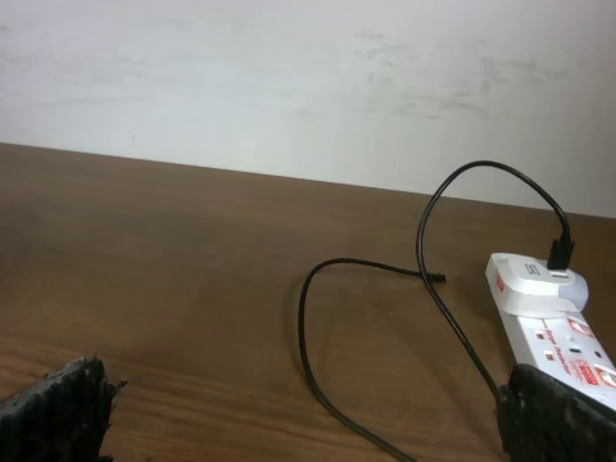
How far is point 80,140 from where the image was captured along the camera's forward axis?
25.52 inches

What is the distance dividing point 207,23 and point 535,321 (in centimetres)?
51.2

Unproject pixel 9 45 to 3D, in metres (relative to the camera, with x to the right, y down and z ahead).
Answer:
(-0.426, -0.265, 0.590)

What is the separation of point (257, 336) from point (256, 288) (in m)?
0.064

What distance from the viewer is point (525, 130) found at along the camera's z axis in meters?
0.553

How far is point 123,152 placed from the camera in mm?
649

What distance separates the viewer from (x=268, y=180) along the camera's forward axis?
0.619 m

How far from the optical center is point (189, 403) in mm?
282

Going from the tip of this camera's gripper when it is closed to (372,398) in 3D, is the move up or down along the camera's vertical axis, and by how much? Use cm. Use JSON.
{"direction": "down", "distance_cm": 8.5}

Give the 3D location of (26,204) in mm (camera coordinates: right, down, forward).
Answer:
(-341, -32, 501)

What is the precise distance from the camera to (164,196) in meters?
0.545

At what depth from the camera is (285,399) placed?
29.1cm

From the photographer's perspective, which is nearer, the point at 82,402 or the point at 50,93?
the point at 82,402

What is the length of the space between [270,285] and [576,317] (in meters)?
0.267

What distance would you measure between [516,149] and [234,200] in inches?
15.37

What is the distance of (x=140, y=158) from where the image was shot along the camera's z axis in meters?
0.651

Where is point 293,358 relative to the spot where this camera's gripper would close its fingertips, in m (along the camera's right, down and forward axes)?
(-0.012, 0.065, 0.230)

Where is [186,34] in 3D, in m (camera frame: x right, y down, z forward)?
(-0.161, -0.262, 0.551)

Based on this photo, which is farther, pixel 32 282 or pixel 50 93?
pixel 50 93

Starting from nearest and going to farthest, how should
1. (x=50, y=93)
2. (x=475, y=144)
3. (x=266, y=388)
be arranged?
(x=266, y=388)
(x=475, y=144)
(x=50, y=93)

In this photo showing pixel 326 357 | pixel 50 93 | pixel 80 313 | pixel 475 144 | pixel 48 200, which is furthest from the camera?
pixel 50 93

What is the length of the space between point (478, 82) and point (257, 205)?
1.072 feet

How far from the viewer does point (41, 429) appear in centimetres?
7.2

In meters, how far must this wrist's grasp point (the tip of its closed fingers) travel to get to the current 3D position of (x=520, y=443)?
0.047

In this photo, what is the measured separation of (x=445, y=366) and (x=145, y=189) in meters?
0.436

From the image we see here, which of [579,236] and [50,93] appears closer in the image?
[579,236]

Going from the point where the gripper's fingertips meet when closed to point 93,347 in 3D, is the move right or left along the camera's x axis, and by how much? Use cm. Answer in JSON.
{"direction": "left", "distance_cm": 16.5}
